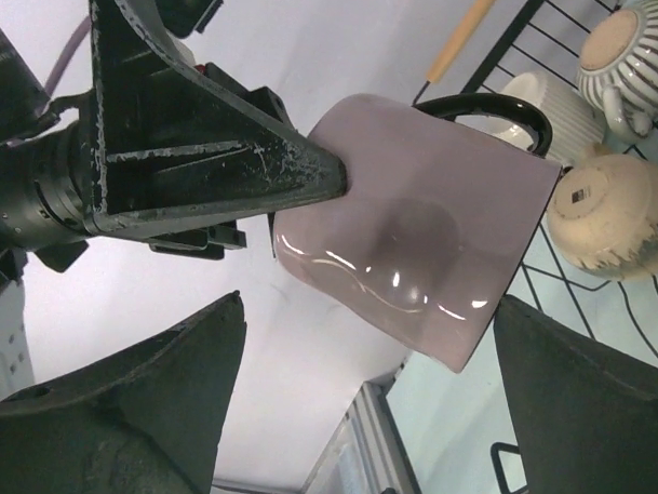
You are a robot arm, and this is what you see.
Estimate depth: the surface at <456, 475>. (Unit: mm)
Estimated at 533 millimetres.
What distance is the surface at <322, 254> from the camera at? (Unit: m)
The camera is 0.159 metres from the surface at <322, 254>.
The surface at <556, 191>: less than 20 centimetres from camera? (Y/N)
N
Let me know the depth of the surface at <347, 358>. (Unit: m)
Estimated at 0.803 metres.
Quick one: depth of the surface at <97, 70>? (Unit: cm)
Its depth is about 16.7 centimetres.
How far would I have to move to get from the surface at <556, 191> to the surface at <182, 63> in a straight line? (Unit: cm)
~32.5 centimetres
